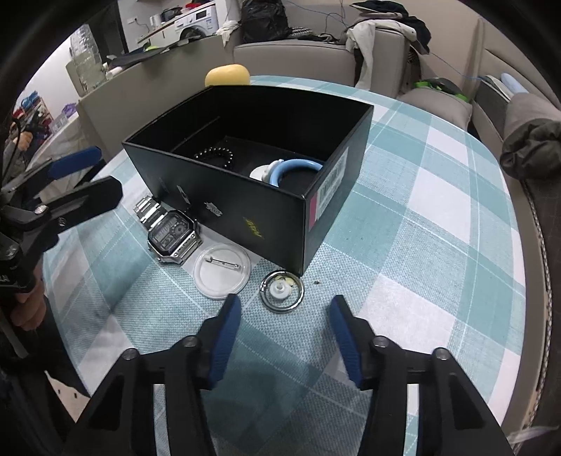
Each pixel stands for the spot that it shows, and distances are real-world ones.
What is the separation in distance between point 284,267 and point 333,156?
0.254ft

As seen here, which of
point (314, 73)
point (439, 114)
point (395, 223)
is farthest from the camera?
point (314, 73)

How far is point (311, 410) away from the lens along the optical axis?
3.79 inches

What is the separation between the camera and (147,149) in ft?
0.379

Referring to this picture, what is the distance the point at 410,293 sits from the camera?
0.130 metres

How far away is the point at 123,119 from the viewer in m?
0.281

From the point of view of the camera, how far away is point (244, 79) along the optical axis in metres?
0.270

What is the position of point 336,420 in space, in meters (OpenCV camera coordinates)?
(0.029, 0.103, 0.091)

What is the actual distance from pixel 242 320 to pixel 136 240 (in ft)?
0.418

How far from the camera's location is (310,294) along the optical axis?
5.32 inches

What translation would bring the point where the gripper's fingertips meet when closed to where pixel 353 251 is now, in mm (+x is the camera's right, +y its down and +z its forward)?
(47, -30, 20)

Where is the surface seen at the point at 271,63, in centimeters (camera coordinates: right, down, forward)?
(-10.5, -121.6, 108.4)

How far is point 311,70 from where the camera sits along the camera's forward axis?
1.014 meters

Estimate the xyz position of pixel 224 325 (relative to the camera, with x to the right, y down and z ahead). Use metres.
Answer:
(-0.028, 0.037, 0.090)

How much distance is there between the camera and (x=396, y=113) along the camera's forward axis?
0.275 meters

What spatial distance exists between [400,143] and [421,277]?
0.596 feet

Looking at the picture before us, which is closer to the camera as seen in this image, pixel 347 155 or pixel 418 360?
pixel 418 360

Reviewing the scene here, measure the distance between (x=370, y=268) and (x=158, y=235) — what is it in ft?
0.525

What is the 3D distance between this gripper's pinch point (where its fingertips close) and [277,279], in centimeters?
1.8

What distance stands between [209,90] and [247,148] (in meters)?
0.082

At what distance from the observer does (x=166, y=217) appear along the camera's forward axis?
156 mm

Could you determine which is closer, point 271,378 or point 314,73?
point 271,378

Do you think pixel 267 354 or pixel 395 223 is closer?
pixel 267 354

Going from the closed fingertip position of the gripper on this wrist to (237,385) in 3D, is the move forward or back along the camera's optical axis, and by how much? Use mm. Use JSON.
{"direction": "back", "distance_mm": 23}

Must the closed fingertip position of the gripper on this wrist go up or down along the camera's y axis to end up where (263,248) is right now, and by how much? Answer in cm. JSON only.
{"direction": "up", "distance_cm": 3.3}

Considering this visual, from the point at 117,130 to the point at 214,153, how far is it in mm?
292

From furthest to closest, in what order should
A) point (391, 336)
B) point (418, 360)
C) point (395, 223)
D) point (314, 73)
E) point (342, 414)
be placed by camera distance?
point (314, 73), point (395, 223), point (391, 336), point (342, 414), point (418, 360)
